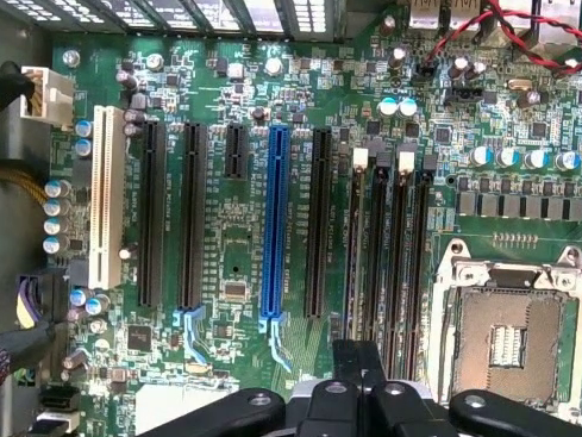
how far is it the spot at pixel (69, 73) to the spot at pixel (548, 31)
a. 22.2 centimetres
b. 56.0 centimetres
c. 89.0 centimetres
d. 35.2 centimetres
a
how far is it the spot at pixel (332, 406) to the spot at pixel (8, 92)
a. 16.5 centimetres
b. 8.8 centimetres
c. 30.9 centimetres
a
how far is it the spot at pixel (479, 13) to the spot at pixel (300, 273)
a. 20.5 centimetres
b. 14.5 centimetres
b
Distance of the spot at pixel (548, 31) from the lens?
a. 82.5 centimetres
b. 50.4 centimetres
c. 18.8 centimetres
d. 30.8 centimetres
c
What depth does the camera see the spot at pixel (8, 92) at?
a. 9.1 centimetres
b. 35.9 centimetres
c. 18.1 centimetres
c
For this image, determine the depth of the spot at pixel (479, 13).
a. 20.3 centimetres
b. 29.4 centimetres
a
Which one is closer to the lens, the spot at pixel (332, 406) or the spot at pixel (69, 73), in this image?
a. the spot at pixel (69, 73)
b. the spot at pixel (332, 406)
b
Please report the distance between the lens and the spot at pixel (464, 287).
a. 31.6 centimetres
b. 45.1 centimetres
c. 22.1 centimetres
c
